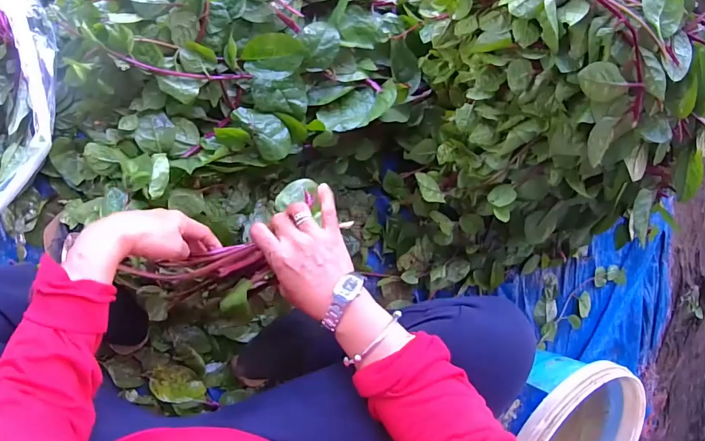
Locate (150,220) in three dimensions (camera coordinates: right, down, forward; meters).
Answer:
(-0.197, 0.003, 0.404)

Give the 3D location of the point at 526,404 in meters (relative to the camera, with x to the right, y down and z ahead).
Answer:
(0.288, 0.290, 0.622)

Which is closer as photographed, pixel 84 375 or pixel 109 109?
pixel 84 375

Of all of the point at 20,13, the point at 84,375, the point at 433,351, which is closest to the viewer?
the point at 84,375

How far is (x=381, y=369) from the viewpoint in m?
0.385

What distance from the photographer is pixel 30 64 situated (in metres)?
0.443

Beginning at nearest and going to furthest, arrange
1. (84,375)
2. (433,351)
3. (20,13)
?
(84,375) < (433,351) < (20,13)

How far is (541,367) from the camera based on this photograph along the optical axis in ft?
2.251

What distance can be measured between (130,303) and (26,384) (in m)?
0.323

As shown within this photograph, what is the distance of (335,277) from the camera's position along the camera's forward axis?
42.4 centimetres

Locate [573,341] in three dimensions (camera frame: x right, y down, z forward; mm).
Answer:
(535, 290, 927)

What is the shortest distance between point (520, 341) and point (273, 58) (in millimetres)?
475

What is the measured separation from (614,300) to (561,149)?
24.58 inches

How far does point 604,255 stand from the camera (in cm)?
95.2

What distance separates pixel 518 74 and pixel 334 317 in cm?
37.2

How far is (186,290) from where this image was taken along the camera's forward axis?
493 millimetres

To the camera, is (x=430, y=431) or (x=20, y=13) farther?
(x=20, y=13)

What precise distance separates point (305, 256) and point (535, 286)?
650mm

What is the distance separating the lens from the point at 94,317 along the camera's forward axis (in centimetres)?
33.5

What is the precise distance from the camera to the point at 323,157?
0.721m

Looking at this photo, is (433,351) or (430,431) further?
(433,351)

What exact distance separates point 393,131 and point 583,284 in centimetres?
60.2

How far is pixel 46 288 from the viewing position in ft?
1.007
